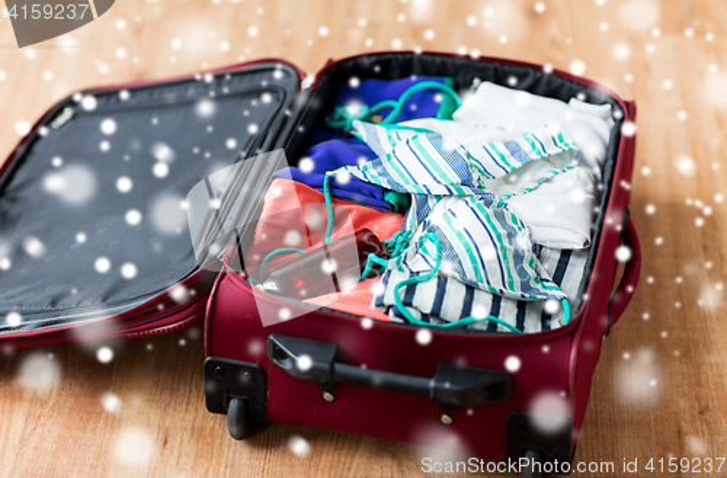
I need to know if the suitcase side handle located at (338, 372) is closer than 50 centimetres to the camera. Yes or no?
no
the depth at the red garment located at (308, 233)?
115.3 centimetres
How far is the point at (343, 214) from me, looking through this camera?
117.3 centimetres
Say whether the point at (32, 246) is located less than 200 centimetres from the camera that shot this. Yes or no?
yes
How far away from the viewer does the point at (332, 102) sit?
136.3 centimetres
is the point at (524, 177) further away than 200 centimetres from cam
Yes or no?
no
